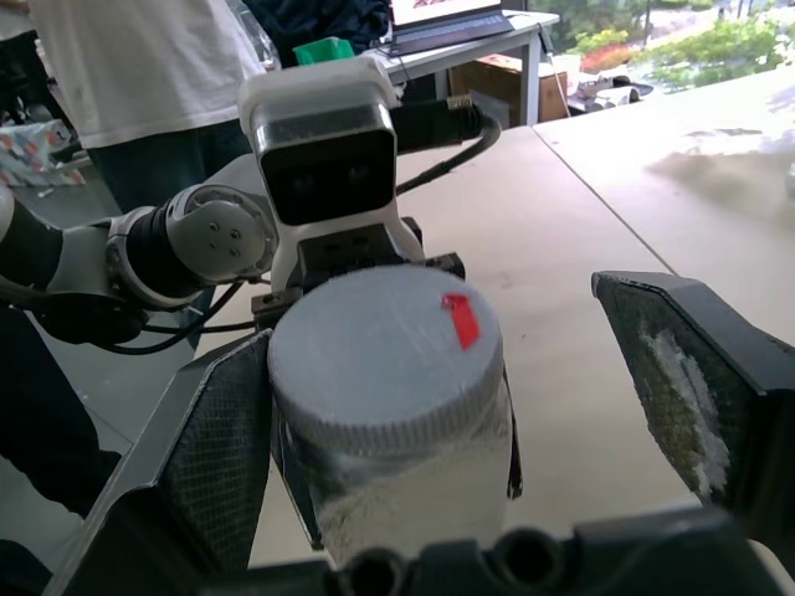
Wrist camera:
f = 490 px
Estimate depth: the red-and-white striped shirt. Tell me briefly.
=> There isn't a red-and-white striped shirt in this view.
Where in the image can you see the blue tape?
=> I don't see a blue tape.
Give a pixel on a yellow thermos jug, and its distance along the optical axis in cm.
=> This image doesn't seem to have a yellow thermos jug in it.
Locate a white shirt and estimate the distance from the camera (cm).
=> column 138, row 75, 91.8 cm
